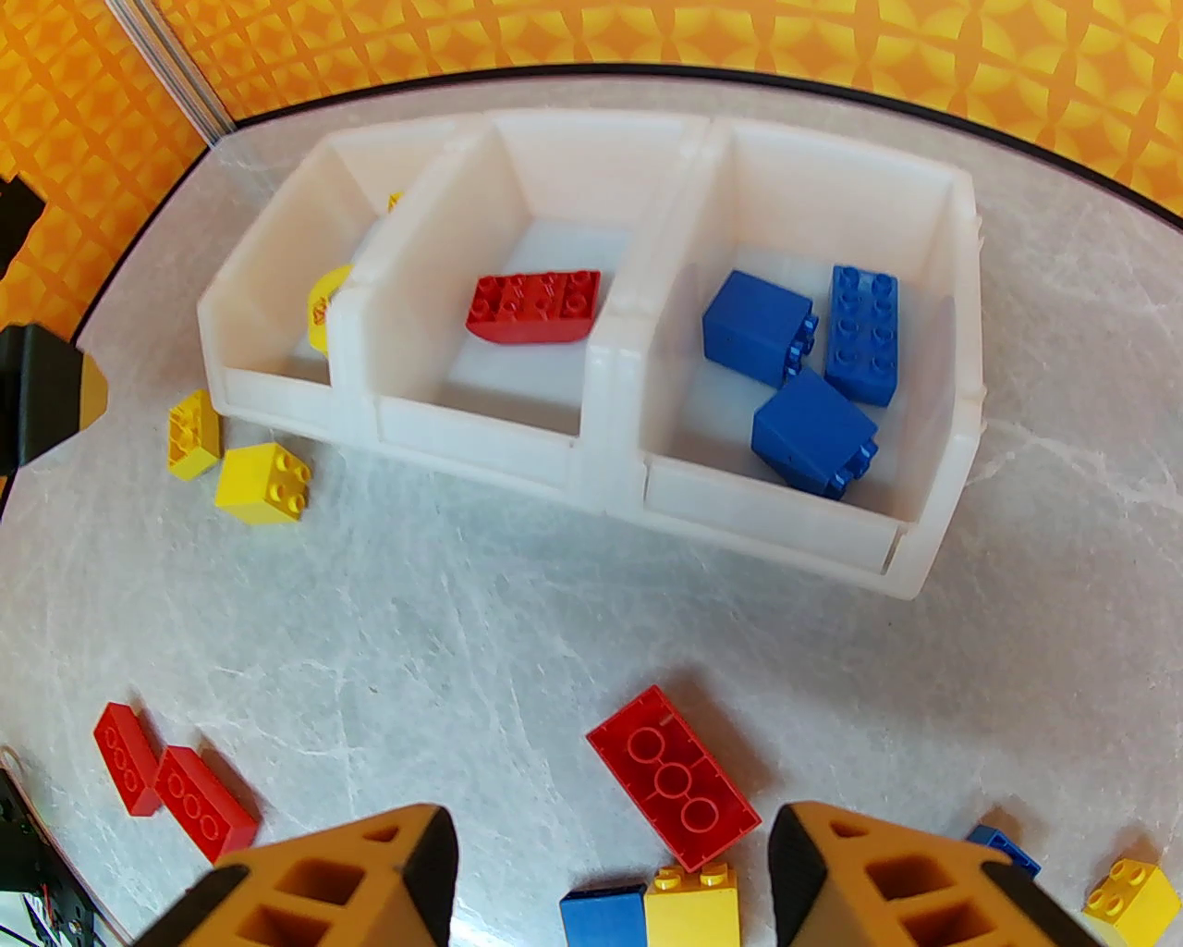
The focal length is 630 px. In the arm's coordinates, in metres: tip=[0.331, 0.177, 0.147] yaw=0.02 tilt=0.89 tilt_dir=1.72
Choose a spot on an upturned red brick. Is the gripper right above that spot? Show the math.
Upturned red brick: at (672, 778)
Spot straight below the gripper: (659, 784)
Gap right in the picture ≈ 0.004 m
Gap up in the picture ≈ 0.002 m
Picture right, in the arm's axes = (cos(yaw), sin(yaw)) = (cos(0.02), sin(0.02)) = (1.000, 0.020)
Picture up, in the arm's axes = (-sin(yaw), cos(yaw)) = (-0.020, 1.000)
Move = gap right × picture right + gap up × picture up = 0.004 × (1.000, 0.020) + 0.002 × (-0.020, 1.000) = (0.004, 0.002) m
Goal = tip + move = (0.331, 0.177) + (0.004, 0.002) = (0.335, 0.179) m
Length of the move = √(0.004² + 0.002²) = 0.004 m
Lined up (within 0.02 m)? 0.004 < 0.02, so yes
